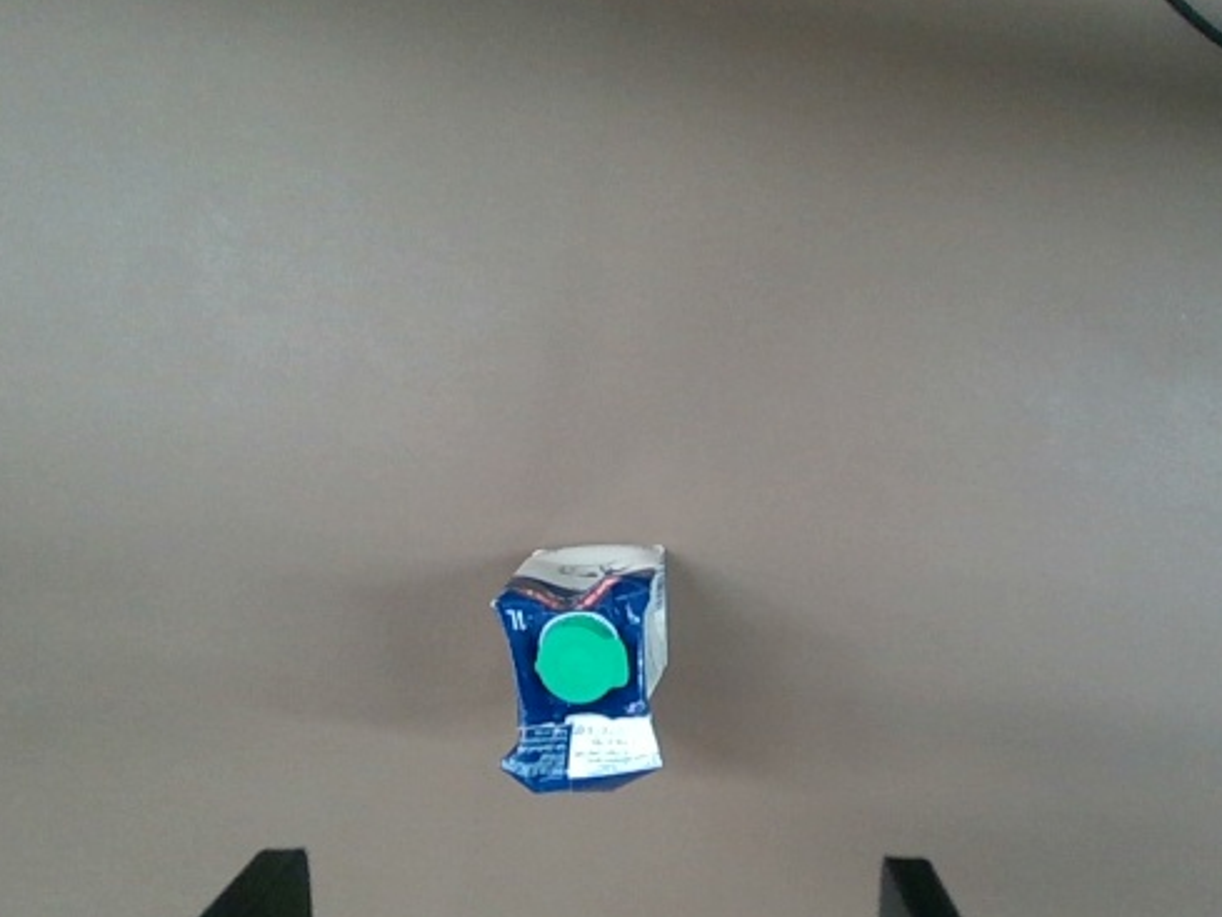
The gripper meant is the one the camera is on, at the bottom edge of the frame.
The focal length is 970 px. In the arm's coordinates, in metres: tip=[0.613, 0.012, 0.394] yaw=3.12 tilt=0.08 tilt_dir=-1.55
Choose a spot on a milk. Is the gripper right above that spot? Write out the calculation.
Milk: at (583, 665)
Spot straight below the gripper: (637, 663)
Error right in the picture ≈ -0.020 m
Error up in the picture ≈ 0.000 m
Picture right, in the arm's axes = (cos(yaw), sin(yaw)) = (cos(3.12), sin(3.12)) = (-1.000, 0.022)
Picture up, in the arm's axes = (-sin(yaw), cos(yaw)) = (-0.022, -1.000)
Move = error right × picture right + error up × picture up = -0.020 × (-1.000, 0.022) + 0.000 × (-0.022, -1.000) = (0.020, 0.000) m
Goal = tip + move = (0.613, 0.012) + (0.020, 0.000) = (0.633, 0.012) m
Length of the move = √(0.020² + 0.000²) = 0.02000 m
Lined up (within 0.02 m)? 0.02000 ≥ 0.02, so no
